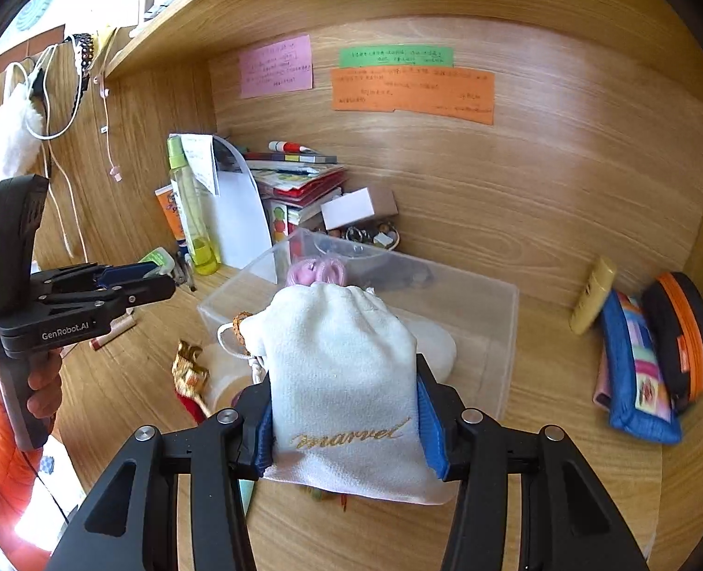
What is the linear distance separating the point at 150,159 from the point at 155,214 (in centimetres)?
9.2

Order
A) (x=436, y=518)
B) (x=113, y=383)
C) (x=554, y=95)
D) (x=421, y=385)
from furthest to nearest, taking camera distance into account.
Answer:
(x=113, y=383) > (x=554, y=95) > (x=436, y=518) > (x=421, y=385)

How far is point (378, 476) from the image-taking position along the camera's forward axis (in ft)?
0.26

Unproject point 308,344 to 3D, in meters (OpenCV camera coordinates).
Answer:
(-0.015, 0.020, 0.096)

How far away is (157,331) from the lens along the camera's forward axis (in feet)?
0.99

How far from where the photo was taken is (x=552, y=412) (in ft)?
0.66

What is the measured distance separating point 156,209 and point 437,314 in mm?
443

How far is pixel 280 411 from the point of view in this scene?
0.268ft

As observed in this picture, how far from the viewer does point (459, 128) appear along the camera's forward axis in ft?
0.89

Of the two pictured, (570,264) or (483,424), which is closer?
(483,424)

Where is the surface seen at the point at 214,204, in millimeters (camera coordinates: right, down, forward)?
(-193, -115, 361)

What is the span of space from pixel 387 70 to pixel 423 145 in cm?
10.2

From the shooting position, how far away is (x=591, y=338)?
0.26 m

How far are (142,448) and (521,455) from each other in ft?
0.34

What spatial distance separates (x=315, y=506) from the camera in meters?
0.16

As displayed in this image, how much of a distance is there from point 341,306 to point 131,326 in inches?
14.11

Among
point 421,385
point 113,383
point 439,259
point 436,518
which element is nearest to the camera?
point 421,385

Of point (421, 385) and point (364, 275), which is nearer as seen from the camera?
point (421, 385)

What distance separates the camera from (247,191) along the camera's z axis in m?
0.30

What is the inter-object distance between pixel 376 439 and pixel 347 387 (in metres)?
0.02

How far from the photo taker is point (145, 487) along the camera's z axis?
41 millimetres

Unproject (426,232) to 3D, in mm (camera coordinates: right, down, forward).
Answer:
(97, -69, 362)

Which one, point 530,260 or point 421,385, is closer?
point 421,385
